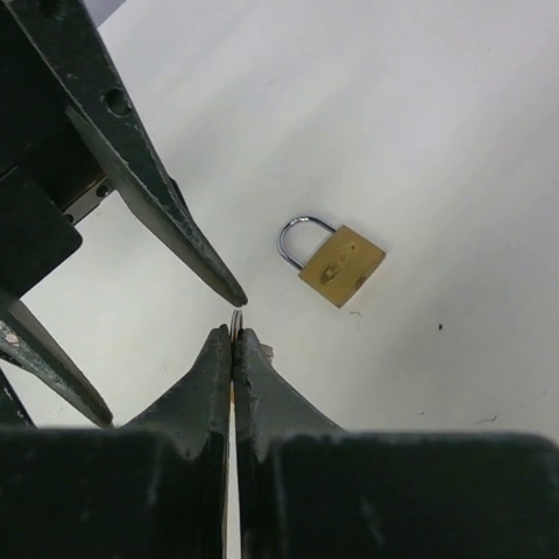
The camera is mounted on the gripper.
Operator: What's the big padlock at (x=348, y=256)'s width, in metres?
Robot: It's about 0.063 metres across.
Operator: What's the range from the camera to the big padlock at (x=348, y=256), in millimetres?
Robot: About 465 millimetres.
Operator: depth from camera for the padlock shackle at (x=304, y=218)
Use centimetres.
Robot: Roughly 51.2 centimetres from the viewpoint.
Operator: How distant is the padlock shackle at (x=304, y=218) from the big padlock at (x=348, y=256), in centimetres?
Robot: Best guess: 7.1 centimetres.
